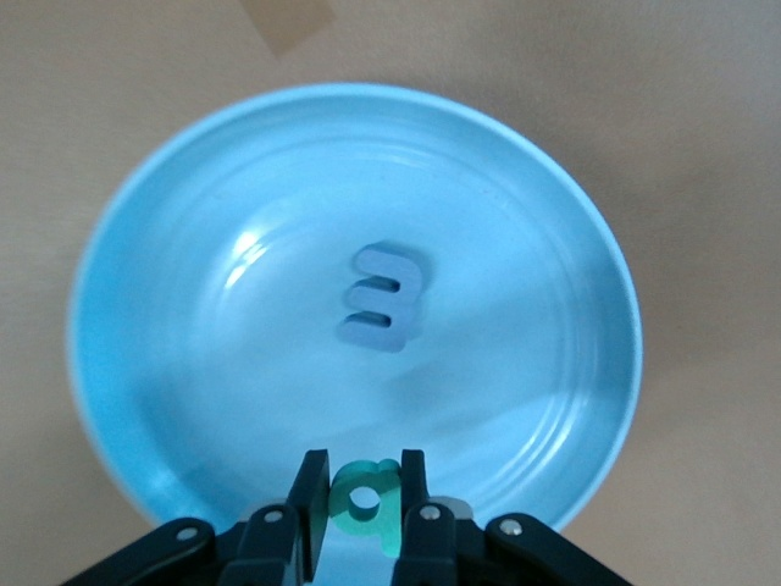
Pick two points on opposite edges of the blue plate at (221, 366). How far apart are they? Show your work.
Real size ≈ 18.8 cm
Edge pixels: (68, 309), (637, 305)
Apparent size = sqrt((637 - 68)^2 + (309 - 305)^2) = 569 px
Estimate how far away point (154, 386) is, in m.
0.178
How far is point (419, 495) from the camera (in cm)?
12.9
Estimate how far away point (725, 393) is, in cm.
19.1
